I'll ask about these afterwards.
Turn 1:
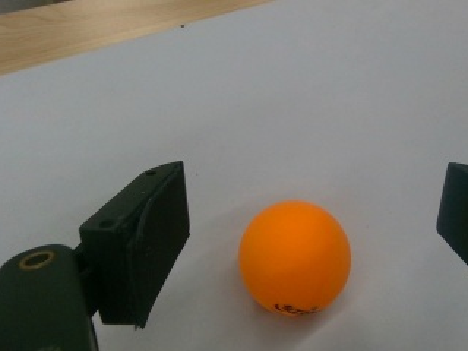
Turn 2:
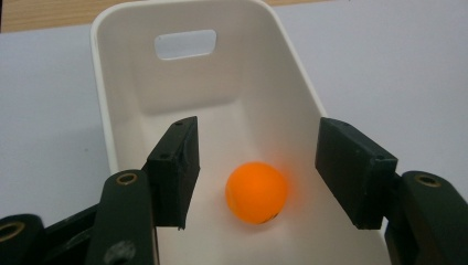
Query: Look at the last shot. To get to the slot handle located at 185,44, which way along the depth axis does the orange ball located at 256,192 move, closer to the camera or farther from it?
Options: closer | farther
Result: farther
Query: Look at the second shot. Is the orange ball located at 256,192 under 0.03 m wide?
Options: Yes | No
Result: No
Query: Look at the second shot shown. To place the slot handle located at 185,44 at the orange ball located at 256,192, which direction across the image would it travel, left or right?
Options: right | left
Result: right
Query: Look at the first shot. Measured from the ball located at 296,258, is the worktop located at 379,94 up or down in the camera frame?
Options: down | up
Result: up
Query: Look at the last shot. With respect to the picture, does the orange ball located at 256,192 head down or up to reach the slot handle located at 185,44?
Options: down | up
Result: up
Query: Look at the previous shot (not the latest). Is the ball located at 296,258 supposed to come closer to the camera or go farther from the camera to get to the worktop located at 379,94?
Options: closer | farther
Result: farther
